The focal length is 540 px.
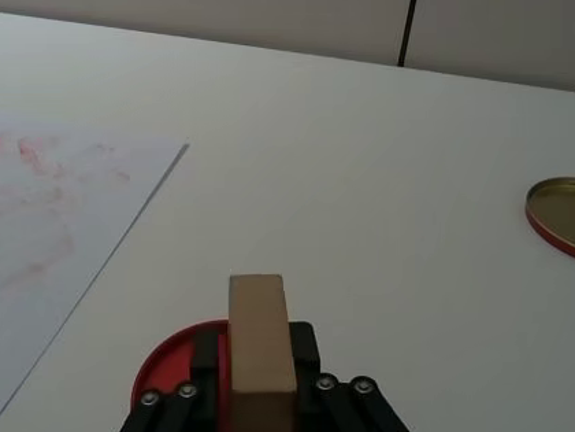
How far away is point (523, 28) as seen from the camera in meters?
0.39

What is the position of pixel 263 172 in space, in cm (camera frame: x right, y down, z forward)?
(-1.4, -2.5, 30.3)

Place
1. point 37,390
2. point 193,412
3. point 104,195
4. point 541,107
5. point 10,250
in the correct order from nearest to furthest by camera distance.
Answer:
point 193,412
point 37,390
point 10,250
point 104,195
point 541,107

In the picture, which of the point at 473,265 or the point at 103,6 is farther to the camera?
the point at 103,6

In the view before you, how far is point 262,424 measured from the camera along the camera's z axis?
146 mm

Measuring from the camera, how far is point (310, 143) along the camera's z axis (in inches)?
12.92

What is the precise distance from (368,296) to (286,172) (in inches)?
3.77

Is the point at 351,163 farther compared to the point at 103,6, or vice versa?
the point at 103,6

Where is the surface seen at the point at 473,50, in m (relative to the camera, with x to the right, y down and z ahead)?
(0.135, -0.121, 0.404)

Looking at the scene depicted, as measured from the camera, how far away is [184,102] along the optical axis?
35.5 centimetres

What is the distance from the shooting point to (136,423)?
133mm

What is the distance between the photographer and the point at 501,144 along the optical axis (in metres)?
0.34

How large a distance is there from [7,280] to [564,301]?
24.4 cm

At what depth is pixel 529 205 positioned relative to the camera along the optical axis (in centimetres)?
28.6

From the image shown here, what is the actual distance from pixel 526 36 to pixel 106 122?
296mm

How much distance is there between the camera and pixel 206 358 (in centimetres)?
15.5

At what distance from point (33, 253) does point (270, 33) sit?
26.9cm

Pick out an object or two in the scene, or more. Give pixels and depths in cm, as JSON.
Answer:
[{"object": "stamp", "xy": [258, 346], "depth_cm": 15.2}]
